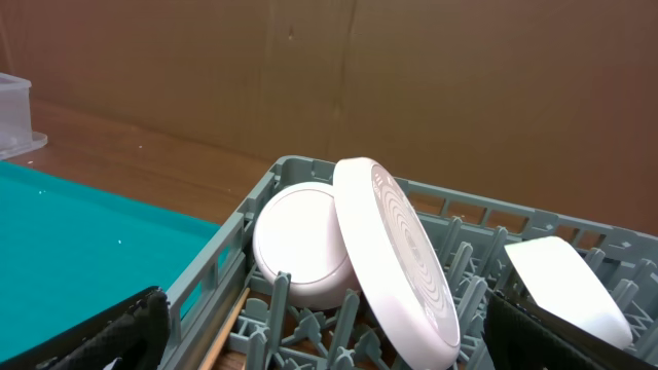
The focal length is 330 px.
ok so the point at (245, 328) and the point at (417, 19), which one is further away from the camera in this shot

That's the point at (417, 19).

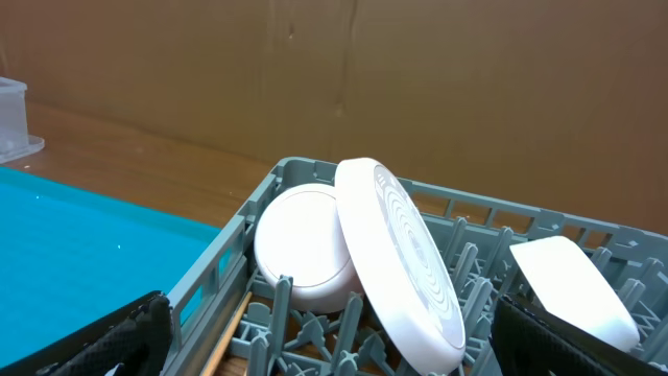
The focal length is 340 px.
ok so the point at (38, 51) and the point at (401, 290), which one is further away from the camera in this shot

That's the point at (38, 51).

